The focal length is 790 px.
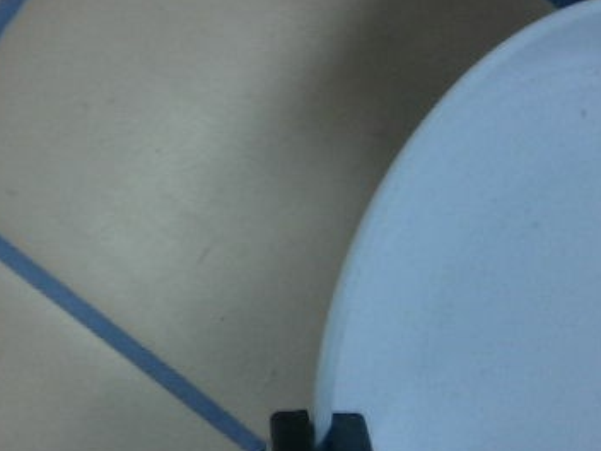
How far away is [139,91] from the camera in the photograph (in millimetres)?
345

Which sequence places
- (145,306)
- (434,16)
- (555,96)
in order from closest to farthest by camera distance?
1. (555,96)
2. (434,16)
3. (145,306)

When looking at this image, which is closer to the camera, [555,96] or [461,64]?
[555,96]

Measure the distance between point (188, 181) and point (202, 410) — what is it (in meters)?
0.108

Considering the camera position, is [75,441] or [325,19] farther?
[75,441]

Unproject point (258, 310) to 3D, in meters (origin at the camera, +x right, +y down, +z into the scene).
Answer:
(-0.019, 0.039, 0.366)

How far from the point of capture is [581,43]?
0.212m

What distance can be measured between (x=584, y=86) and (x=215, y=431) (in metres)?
0.238

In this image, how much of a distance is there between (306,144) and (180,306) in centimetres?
9.5

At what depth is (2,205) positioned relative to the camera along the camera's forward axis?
13.95 inches

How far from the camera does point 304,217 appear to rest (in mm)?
358

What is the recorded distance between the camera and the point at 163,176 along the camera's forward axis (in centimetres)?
35.3

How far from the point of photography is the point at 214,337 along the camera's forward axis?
0.369m

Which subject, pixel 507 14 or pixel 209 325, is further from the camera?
pixel 209 325

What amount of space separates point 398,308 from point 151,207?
16.9 cm

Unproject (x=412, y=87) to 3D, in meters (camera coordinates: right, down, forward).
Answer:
(0.049, -0.060, 0.347)

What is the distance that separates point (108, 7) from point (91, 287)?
5.00 inches

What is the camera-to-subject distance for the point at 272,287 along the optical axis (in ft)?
1.196

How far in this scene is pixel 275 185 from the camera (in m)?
0.355

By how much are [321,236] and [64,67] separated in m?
0.138

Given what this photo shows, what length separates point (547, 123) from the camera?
0.713 feet

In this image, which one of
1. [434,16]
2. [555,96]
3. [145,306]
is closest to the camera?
[555,96]

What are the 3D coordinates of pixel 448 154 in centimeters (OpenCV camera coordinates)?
(3.9, -1.9, 21.2)
